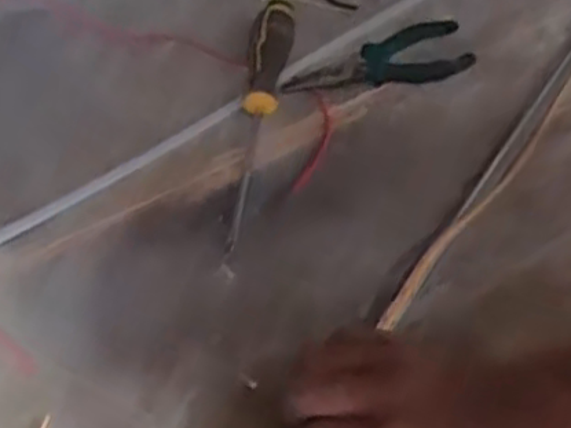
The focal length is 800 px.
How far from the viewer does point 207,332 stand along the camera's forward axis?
52.0 centimetres

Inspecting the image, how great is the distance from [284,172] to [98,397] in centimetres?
21.0

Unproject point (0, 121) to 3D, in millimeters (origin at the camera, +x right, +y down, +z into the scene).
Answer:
(-220, -71, 607)

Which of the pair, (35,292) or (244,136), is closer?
(35,292)

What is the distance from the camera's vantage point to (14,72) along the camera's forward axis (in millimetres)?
628

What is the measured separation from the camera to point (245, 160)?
607 mm

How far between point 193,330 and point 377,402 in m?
0.153

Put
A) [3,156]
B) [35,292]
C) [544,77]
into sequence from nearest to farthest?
[35,292] < [3,156] < [544,77]

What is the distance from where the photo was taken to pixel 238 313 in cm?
53.0

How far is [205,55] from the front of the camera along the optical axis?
66.9cm

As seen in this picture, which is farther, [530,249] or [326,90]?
[326,90]

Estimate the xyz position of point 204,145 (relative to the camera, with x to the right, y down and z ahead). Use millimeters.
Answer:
(-61, -52, 600)

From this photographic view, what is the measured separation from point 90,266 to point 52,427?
11.2 centimetres

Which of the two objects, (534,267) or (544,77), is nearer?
(534,267)

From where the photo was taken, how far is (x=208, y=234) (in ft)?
1.855

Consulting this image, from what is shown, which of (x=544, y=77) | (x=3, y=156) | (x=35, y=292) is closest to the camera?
(x=35, y=292)

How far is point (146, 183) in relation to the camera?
578 mm

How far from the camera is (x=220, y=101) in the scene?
25.00 inches

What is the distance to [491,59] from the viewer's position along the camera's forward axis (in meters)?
0.656

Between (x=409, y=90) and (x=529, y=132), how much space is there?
0.315 ft

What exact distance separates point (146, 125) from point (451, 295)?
266mm

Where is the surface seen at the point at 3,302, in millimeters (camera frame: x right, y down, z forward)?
(-183, 57, 511)

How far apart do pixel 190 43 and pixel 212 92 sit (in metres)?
0.059
